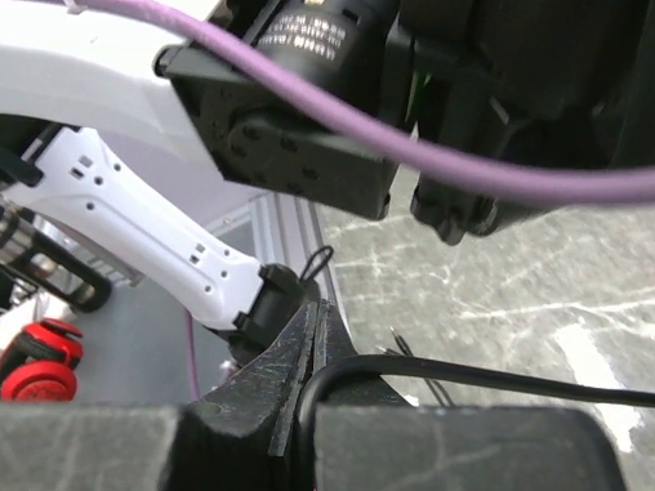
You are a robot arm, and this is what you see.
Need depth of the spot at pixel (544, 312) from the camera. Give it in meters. 0.473m
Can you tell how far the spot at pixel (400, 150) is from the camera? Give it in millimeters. 130mm
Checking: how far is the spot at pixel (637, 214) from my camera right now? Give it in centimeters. 48.7cm
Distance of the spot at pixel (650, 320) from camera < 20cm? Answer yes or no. no
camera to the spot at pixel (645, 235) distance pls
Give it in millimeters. 472mm
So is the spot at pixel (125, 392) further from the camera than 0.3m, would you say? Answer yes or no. yes
